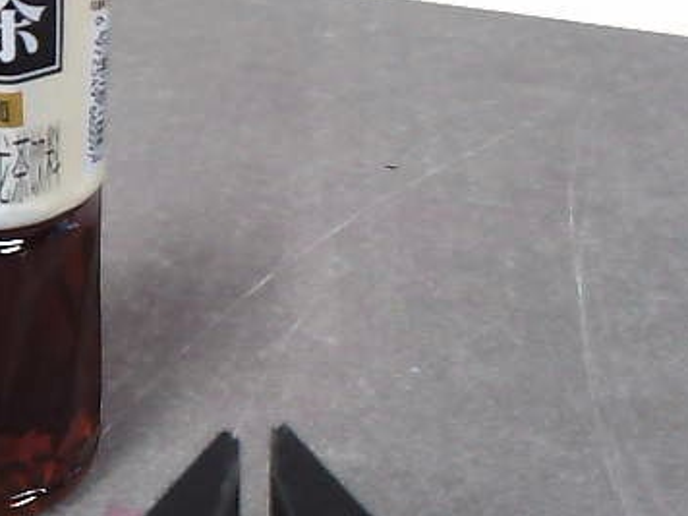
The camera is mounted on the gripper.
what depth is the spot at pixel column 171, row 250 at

35.8 centimetres.

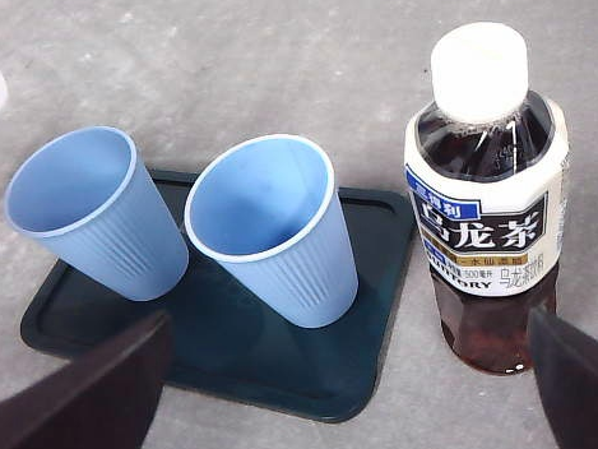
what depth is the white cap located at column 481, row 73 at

17.6 centimetres.

